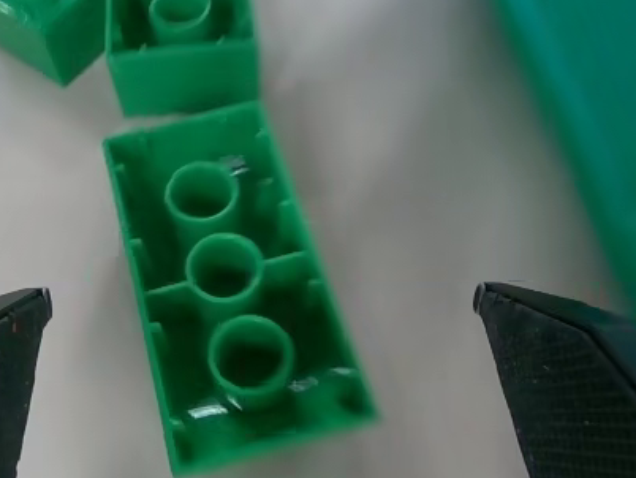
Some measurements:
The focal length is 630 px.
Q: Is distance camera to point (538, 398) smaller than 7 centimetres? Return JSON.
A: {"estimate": false}
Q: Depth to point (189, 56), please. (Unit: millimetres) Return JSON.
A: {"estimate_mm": 131}
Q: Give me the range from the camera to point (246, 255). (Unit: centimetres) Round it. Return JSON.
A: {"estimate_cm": 10}
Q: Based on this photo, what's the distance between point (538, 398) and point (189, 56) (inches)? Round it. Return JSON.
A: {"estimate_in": 4}
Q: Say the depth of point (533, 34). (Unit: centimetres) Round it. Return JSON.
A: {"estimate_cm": 13}
